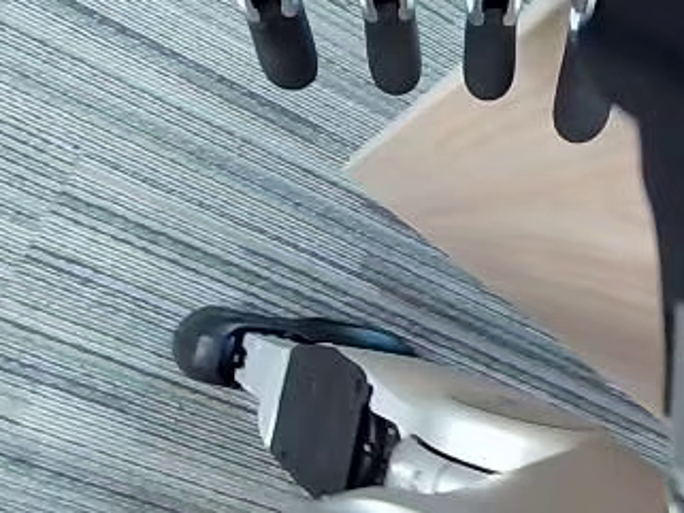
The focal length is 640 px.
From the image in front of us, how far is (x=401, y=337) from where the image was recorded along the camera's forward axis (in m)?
0.563

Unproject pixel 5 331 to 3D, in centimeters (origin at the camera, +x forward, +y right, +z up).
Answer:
(52.9, -23.4, -5.0)

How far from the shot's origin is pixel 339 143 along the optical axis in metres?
0.551

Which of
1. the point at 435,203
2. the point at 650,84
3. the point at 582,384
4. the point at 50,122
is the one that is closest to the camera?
the point at 650,84

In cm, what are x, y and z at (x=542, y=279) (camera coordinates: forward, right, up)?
(36.3, 11.6, -1.4)

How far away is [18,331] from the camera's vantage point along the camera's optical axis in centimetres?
53.0

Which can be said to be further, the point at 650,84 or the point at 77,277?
the point at 77,277

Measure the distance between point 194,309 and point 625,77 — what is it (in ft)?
1.703

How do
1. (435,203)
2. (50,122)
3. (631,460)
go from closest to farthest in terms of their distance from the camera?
(631,460) < (435,203) < (50,122)

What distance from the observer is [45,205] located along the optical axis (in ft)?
1.734

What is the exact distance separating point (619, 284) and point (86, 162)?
410 mm

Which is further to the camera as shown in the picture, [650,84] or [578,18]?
[578,18]

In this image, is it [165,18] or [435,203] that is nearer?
[435,203]

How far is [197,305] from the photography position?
54.3cm

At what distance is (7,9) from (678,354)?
0.569 m

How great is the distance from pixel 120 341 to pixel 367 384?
0.309m

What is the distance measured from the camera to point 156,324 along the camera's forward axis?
540 mm

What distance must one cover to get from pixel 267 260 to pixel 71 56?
0.210m

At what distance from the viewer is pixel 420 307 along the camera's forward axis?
0.563 m

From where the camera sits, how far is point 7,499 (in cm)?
53.4

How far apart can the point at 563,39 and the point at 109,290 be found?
448mm

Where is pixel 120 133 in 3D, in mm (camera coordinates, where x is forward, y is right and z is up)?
(532, -164, 97)

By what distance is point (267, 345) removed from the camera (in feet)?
1.451
